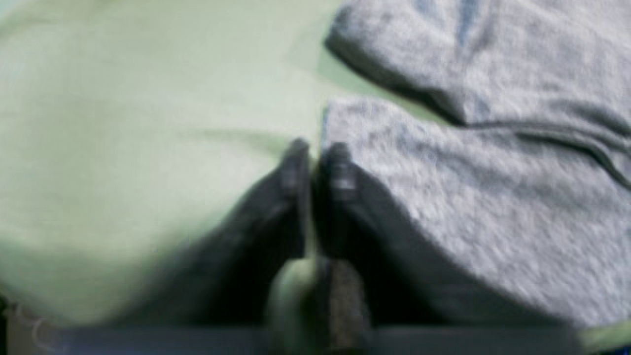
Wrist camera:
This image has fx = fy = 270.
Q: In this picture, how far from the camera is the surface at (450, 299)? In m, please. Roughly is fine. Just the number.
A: 0.05
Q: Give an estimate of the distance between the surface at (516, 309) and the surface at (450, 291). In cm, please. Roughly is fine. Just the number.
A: 1
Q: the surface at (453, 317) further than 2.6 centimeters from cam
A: yes
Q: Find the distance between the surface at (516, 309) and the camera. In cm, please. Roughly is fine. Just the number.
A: 5
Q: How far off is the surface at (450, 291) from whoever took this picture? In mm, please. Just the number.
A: 53
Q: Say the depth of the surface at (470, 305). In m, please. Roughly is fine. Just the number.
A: 0.05
